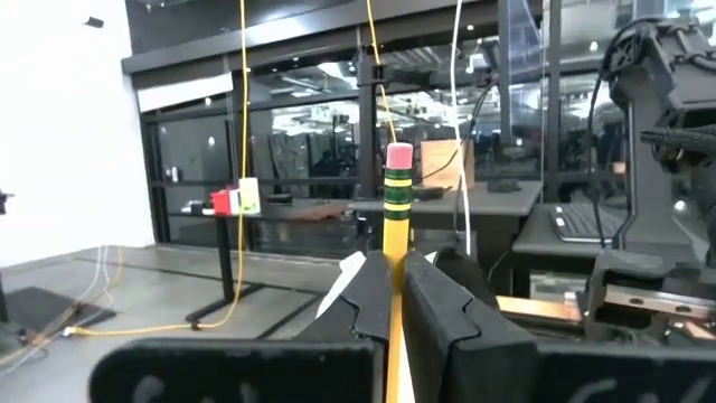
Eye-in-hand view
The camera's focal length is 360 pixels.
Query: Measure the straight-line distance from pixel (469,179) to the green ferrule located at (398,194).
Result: 44.4 in
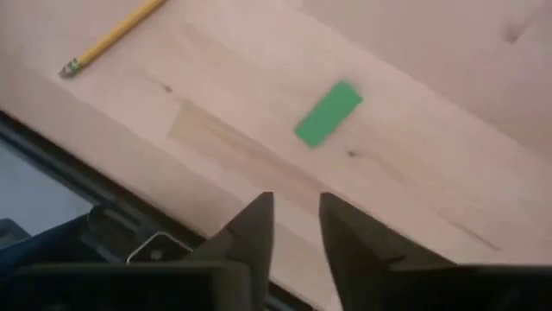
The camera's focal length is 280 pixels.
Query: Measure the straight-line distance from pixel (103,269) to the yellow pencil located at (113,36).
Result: 8.9 in
